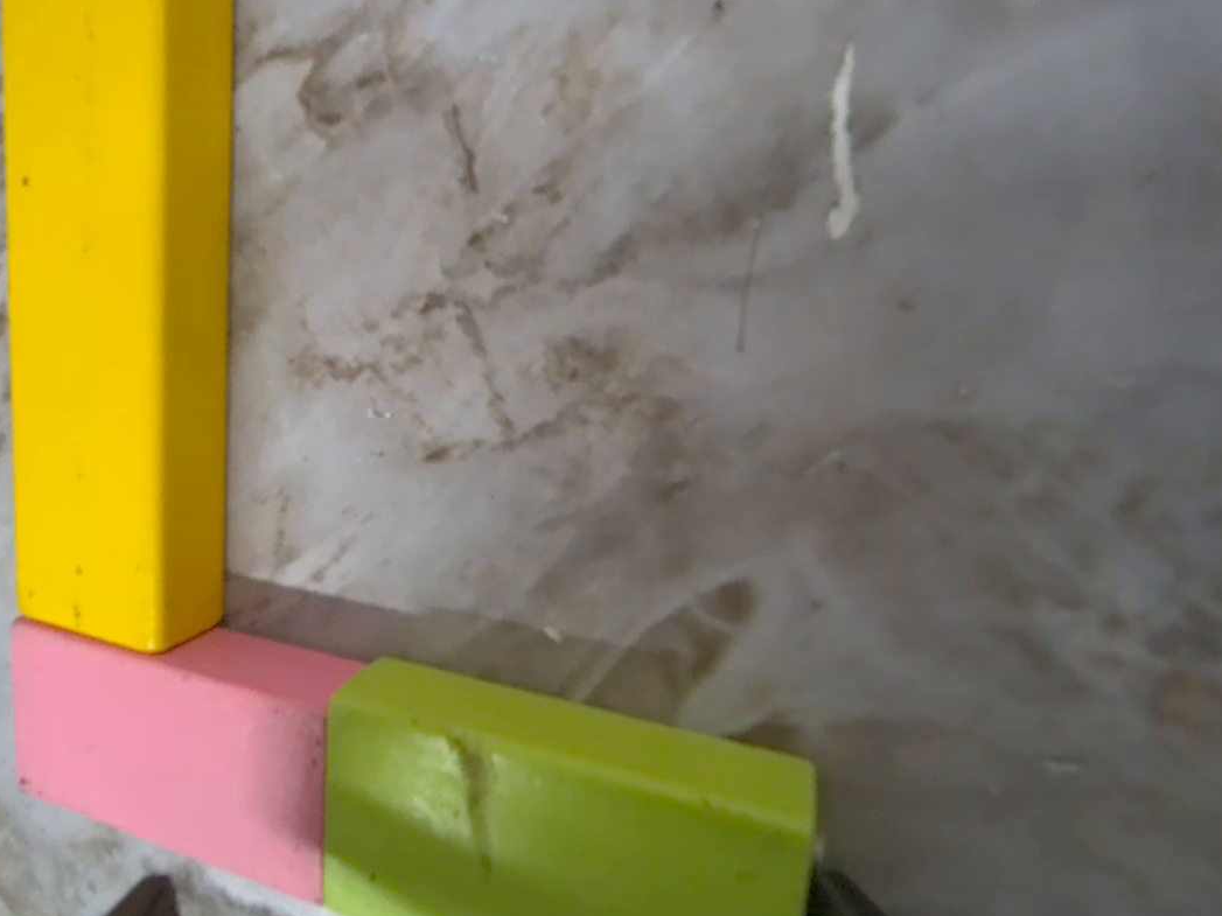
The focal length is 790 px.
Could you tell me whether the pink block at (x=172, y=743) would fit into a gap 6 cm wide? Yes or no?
Yes

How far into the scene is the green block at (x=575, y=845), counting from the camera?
Approximately 9 cm

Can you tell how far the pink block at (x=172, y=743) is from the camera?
Approximately 11 cm

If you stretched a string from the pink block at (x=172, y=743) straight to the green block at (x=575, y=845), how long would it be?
Approximately 6 cm

